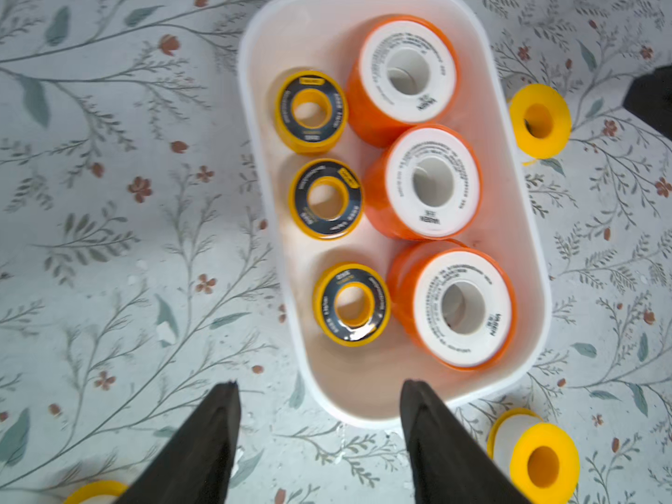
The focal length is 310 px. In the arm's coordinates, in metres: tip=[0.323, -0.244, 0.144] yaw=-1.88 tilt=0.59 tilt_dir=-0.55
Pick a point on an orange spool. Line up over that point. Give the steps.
Orange spool: at (404, 74)
Going straight down, the gripper lands at: (307, 336)
Offset right in the image ≈ 0.071 m
Offset up in the image ≈ 0.160 m
Image right, in the arm's axes = (cos(yaw), sin(yaw)) = (cos(-1.88), sin(-1.88)) = (-0.304, -0.953)
Image up, in the arm's axes = (-sin(yaw), cos(yaw)) = (0.953, -0.304)
Move = offset right × image right + offset up × image up = 0.071 × (-0.304, -0.953) + 0.160 × (0.953, -0.304) = (0.131, -0.116) m
New position = tip + move = (0.323, -0.244) + (0.131, -0.116) = (0.454, -0.360) m
Length of the move = √(0.131² + (-0.116)²) = 0.175 m
Lined up before moving (within 0.02 m)? 0.175 ≥ 0.02, so no
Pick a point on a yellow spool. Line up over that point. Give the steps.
Yellow spool: at (537, 107)
Going straight down, the gripper lands at: (307, 336)
Offset right in the image ≈ 0.193 m
Offset up in the image ≈ 0.154 m
Image right, in the arm's axes = (cos(yaw), sin(yaw)) = (cos(-1.88), sin(-1.88)) = (-0.304, -0.953)
Image up, in the arm's axes = (-sin(yaw), cos(yaw)) = (0.953, -0.304)
Move = offset right × image right + offset up × image up = 0.193 × (-0.304, -0.953) + 0.154 × (0.953, -0.304) = (0.088, -0.231) m
New position = tip + move = (0.323, -0.244) + (0.088, -0.231) = (0.411, -0.475) m
Length of the move = √(0.088² + (-0.231)²) = 0.247 m
Lined up before moving (within 0.02 m)? 0.247 ≥ 0.02, so no
